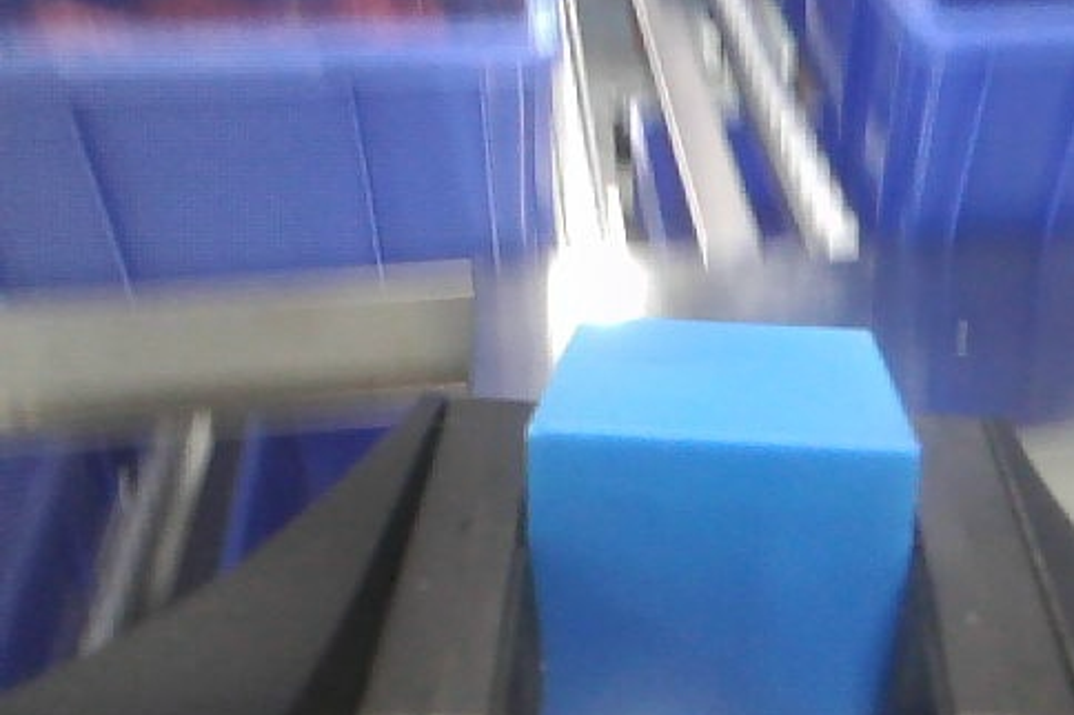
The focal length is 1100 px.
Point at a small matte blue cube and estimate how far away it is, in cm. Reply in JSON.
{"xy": [722, 471], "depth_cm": 9.6}
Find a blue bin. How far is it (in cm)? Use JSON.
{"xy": [1061, 23], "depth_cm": 60.2}
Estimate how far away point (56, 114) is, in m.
0.546
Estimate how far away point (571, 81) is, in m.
0.880
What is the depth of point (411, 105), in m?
0.576
